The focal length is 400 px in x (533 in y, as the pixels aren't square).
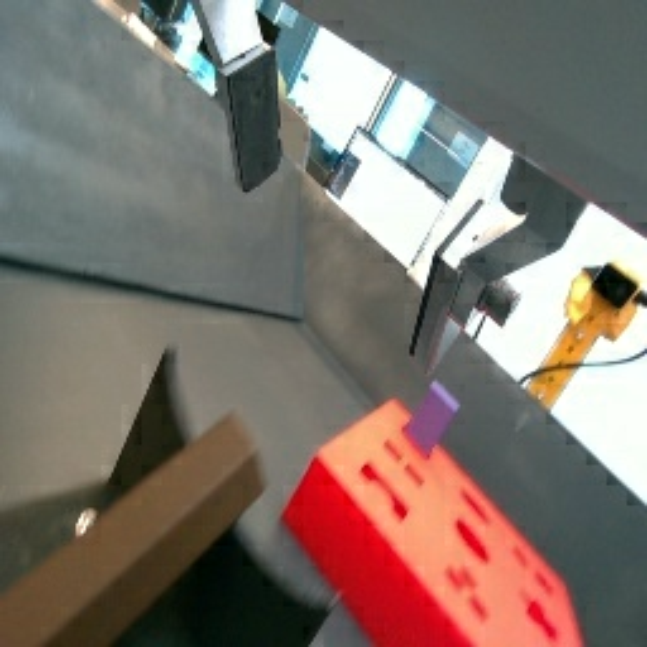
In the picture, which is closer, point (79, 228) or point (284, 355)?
point (79, 228)

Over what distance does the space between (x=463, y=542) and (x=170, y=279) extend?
33.6 cm

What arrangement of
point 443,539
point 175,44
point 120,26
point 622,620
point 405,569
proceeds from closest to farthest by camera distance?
point 405,569
point 443,539
point 120,26
point 622,620
point 175,44

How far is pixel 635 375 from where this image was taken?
7.119 ft

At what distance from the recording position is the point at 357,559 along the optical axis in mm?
266

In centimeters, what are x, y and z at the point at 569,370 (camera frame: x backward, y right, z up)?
(-53.4, 34.6, -4.8)

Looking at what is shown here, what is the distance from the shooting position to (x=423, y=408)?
41.2 cm

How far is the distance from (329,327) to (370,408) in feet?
0.396

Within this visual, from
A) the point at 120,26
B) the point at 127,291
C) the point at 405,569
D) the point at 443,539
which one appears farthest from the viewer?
the point at 120,26

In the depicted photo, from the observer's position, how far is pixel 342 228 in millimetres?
647

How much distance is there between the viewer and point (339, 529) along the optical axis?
0.271m

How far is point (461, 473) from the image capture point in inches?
17.62

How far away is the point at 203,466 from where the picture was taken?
0.154 meters

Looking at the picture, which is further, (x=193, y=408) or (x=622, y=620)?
(x=622, y=620)

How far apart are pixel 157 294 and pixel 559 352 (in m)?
0.528

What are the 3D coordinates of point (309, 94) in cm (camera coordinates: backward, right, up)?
(-443.5, -7.5, 193.7)

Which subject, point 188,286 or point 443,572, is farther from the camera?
point 188,286

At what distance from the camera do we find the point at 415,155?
13.249 feet

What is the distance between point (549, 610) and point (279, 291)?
425mm

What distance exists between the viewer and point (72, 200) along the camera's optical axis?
329mm

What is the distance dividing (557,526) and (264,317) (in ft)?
1.381

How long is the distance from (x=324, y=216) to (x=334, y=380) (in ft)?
0.728

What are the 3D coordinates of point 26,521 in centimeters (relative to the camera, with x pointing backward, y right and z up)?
(-17.2, -12.7, -6.5)
